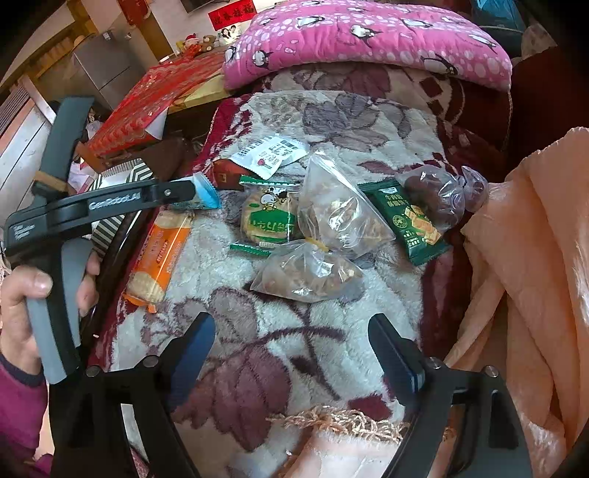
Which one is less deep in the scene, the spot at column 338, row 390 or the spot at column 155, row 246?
the spot at column 338, row 390
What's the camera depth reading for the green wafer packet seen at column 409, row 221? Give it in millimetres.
179 millimetres
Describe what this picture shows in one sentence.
A hand holds part of a black gripping device over a soft flower-patterned cover scattered with snack packets and clear bags, with a pink penguin-print item behind them.
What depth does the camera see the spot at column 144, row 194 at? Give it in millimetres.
127 millimetres
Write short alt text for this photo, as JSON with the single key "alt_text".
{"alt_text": "Packaged snacks and clear plastic bags on a floral blanket, with black gripper jaws in the foreground"}
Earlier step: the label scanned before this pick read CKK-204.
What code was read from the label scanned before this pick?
The label scanned before this pick read CKK-204.
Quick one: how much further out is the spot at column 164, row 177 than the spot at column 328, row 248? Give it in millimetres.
163 millimetres
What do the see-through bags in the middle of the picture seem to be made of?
Thin clear plastic
